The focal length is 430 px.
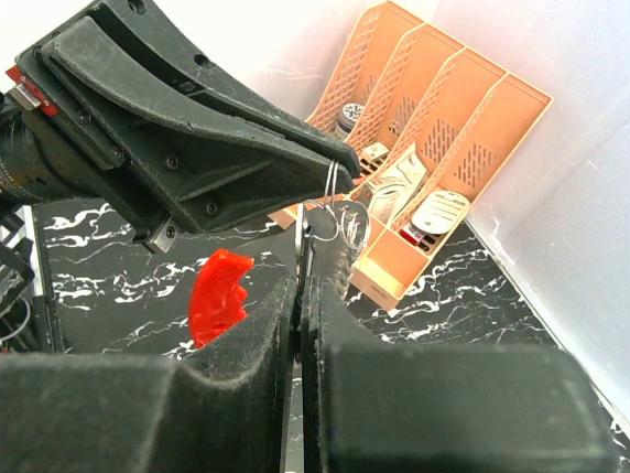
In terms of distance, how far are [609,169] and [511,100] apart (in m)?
0.18

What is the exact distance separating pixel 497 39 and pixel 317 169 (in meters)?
0.71

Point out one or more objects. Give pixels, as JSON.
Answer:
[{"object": "ring", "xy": [332, 178]}]

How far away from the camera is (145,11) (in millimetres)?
177

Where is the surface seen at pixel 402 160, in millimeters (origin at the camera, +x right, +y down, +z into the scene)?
(167, -145, 821)

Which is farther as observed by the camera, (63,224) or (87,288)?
(63,224)

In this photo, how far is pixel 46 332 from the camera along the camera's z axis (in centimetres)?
54.5

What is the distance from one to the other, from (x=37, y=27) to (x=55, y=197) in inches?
18.57

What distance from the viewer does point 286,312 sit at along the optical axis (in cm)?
10.8

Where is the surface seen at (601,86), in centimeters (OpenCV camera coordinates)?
(41.5, -21.6, 60.8)

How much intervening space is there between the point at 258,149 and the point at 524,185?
69.3cm

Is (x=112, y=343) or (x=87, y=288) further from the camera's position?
(x=87, y=288)

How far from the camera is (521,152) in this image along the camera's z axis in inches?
29.23

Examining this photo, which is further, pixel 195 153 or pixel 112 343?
pixel 112 343

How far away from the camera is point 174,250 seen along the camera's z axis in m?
0.66

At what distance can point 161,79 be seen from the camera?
182mm

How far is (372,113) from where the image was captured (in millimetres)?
778

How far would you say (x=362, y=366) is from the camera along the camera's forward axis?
0.122ft
